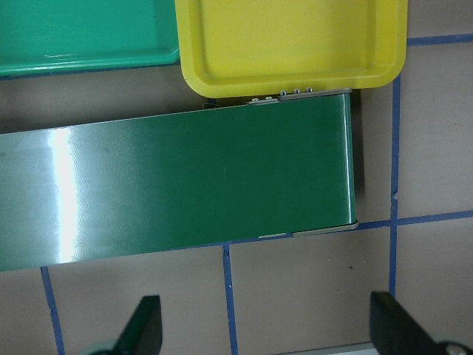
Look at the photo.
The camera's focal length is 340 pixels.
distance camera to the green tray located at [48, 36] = 39.9 cm
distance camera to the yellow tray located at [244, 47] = 42.0 cm
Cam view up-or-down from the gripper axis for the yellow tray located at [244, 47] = up
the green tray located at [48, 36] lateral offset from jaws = left: 23.4 cm
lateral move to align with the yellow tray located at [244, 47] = left: 0.5 cm
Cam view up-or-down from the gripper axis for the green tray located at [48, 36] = up
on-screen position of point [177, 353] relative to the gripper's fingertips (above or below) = below
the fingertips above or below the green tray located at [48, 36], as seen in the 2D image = below
